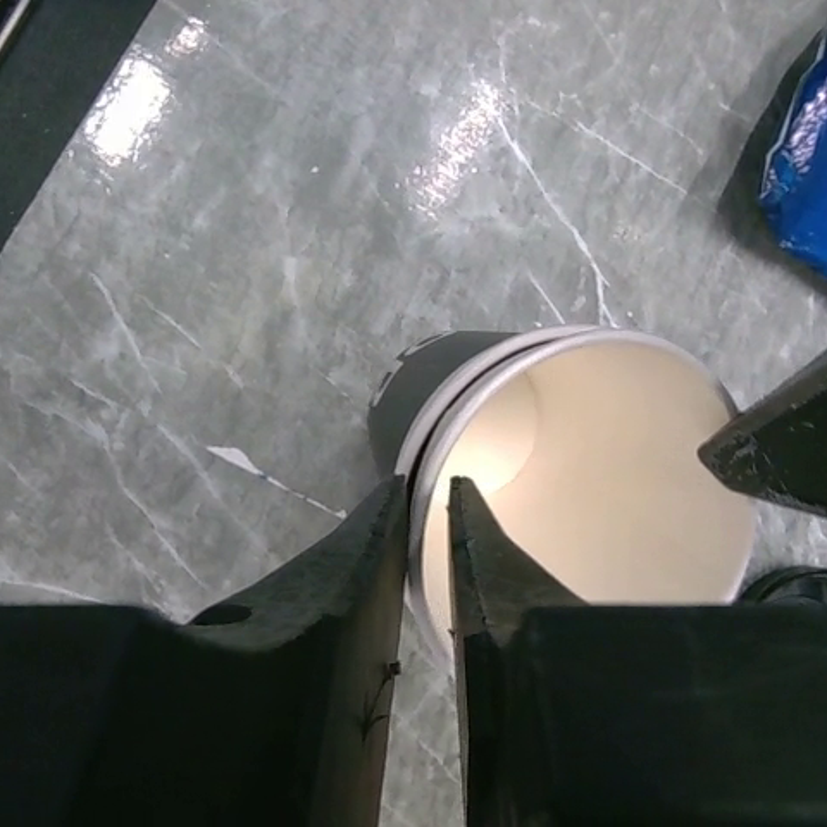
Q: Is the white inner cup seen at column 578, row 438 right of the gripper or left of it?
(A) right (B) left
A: (A)
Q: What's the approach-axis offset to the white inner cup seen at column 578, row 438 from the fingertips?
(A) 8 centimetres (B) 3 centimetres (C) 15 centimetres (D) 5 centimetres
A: (D)
